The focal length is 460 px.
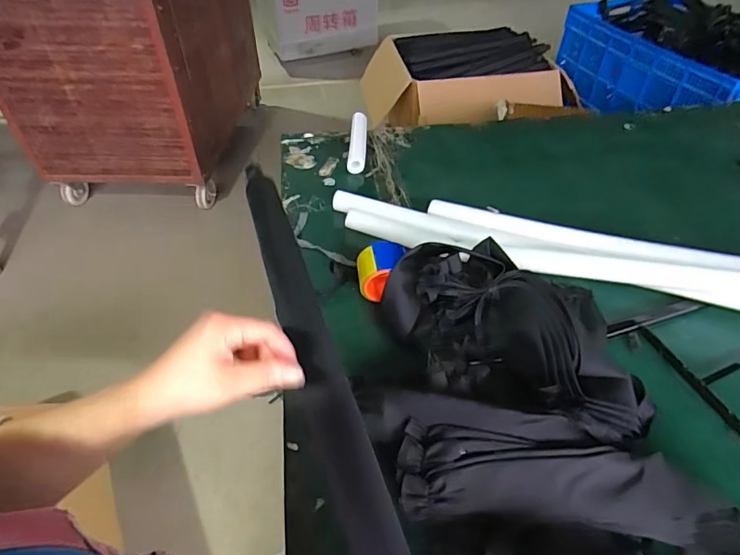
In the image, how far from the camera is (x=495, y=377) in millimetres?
699

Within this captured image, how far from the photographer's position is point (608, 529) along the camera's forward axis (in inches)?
22.96

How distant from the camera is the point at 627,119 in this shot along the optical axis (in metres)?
1.340

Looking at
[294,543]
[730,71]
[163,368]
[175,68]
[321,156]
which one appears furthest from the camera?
[730,71]

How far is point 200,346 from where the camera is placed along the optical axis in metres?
0.342

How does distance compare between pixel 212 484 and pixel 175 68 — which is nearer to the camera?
pixel 212 484

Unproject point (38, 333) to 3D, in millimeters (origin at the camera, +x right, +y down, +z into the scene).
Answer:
(-1633, 276, 2177)

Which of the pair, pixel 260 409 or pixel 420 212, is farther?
pixel 260 409

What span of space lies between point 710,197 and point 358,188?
0.821m

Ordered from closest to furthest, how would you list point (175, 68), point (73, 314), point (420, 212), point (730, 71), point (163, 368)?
1. point (163, 368)
2. point (420, 212)
3. point (175, 68)
4. point (730, 71)
5. point (73, 314)

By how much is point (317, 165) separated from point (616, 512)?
0.948 metres

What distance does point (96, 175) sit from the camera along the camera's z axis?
1957 millimetres

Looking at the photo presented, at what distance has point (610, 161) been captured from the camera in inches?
44.98

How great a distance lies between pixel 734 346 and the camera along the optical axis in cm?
82.1

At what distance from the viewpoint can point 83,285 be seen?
89.03 inches

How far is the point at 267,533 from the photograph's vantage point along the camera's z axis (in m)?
1.238

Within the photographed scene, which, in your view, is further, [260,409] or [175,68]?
[175,68]

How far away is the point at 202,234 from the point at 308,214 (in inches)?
56.38

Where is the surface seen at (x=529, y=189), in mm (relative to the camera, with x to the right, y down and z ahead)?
(377, -211, 1107)

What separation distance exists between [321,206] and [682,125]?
3.570 feet

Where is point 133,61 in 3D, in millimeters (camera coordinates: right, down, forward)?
(-856, -782, 1575)

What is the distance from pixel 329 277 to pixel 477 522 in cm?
47.4

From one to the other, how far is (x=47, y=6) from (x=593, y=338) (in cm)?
187.7
